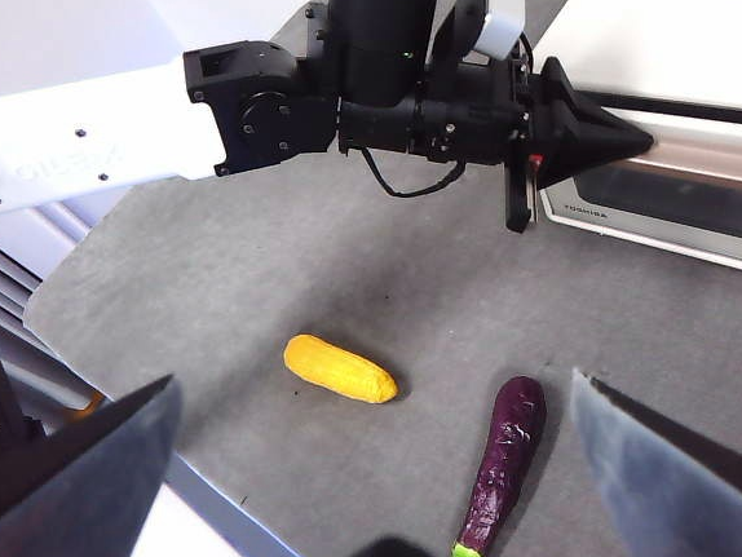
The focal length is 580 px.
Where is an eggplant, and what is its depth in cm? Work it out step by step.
Location: (519, 416)
Edges: (477, 476), (519, 488)
Size in the image = √((519 - 477)² + (488 - 476)²) = 44 px
Physical size ≈ 3.3 cm
Depth = focal length · physical size / size in the image = 580 · 3.3 / 44 = 43.5 cm
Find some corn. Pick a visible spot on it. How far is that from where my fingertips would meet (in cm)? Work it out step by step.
Where the fingertips would meet: pixel (383, 388), depth ≈ 13.4 cm
Corn: pixel (319, 362), depth ≈ 57.1 cm
Forward = object depth - fingertip depth = 57.1 - 13.4 = 43.7 cm
Right of the fingertips ≈ -6.3 cm
Down from the fingertips ≈ 5.9 cm
Distance = √(forward² + right² + down²) = √(43.7² + (-6.3)² + 5.9²) = 44.5 cm
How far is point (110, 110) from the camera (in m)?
0.305
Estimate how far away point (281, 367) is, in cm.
63.7
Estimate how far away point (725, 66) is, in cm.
38.0
